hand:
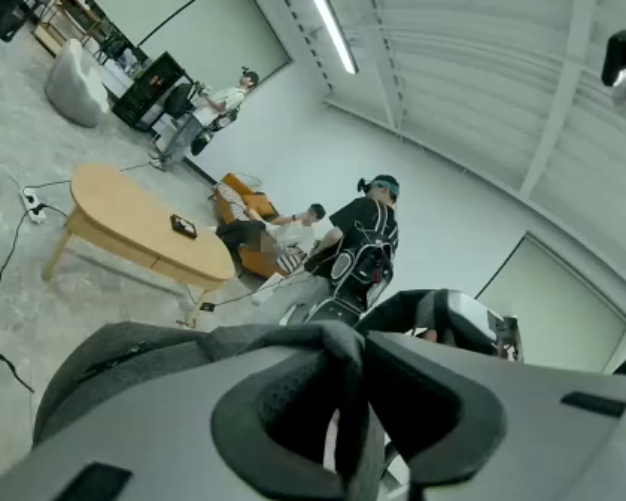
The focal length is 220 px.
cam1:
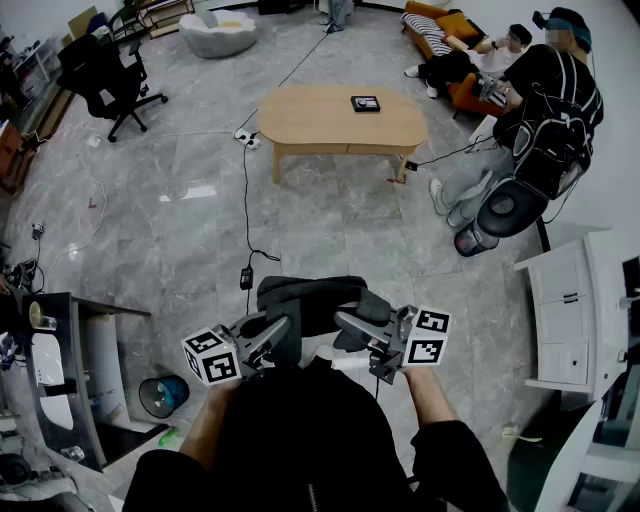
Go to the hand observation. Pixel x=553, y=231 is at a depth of 1.39 metres.
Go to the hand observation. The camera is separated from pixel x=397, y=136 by 2.68 metres.
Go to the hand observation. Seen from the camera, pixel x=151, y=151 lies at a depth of 2.48 metres.
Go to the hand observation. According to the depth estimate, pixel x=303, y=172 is 3.28 metres from the camera.
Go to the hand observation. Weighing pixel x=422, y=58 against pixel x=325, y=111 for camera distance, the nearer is pixel x=422, y=58.
